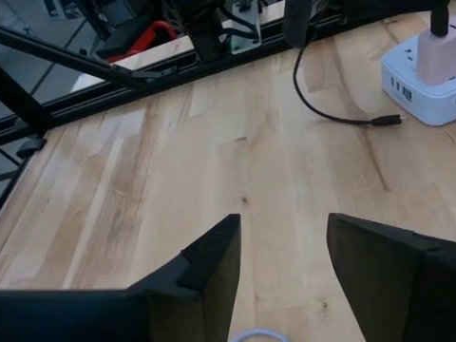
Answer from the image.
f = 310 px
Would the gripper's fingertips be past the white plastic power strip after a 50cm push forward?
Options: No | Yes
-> Yes
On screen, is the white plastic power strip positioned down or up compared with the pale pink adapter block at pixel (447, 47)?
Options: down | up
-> down
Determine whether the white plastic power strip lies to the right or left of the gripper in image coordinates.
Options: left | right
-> right
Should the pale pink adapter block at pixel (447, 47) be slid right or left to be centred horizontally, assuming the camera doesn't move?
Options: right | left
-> left
